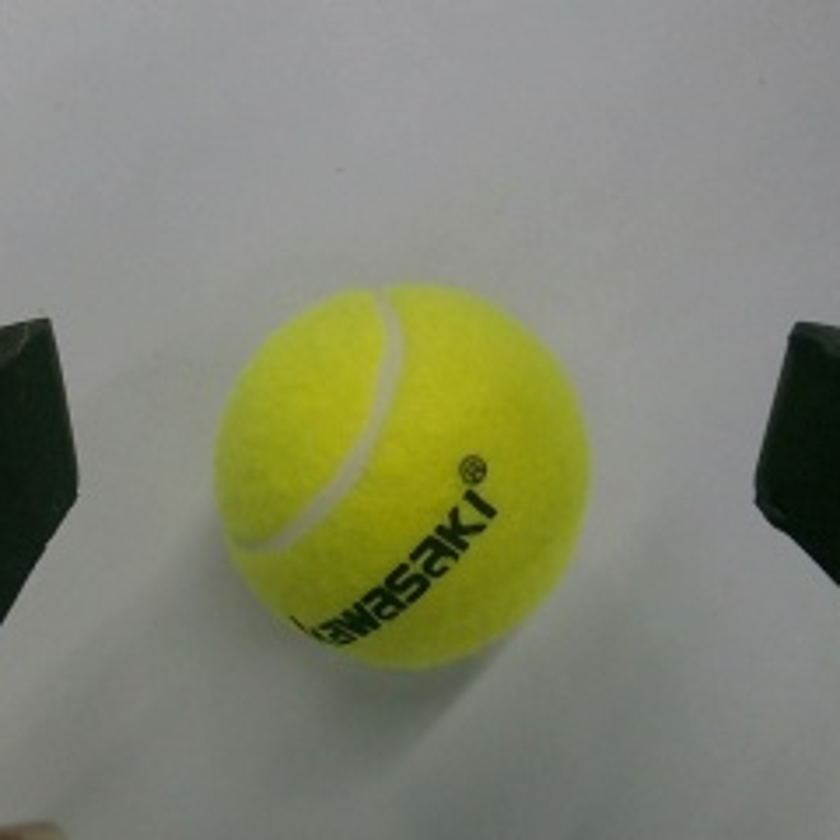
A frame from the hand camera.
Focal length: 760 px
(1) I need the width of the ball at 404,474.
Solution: Somewhere near 5.8 centimeters.
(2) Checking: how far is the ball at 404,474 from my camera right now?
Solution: Depth: 10.2 centimeters.
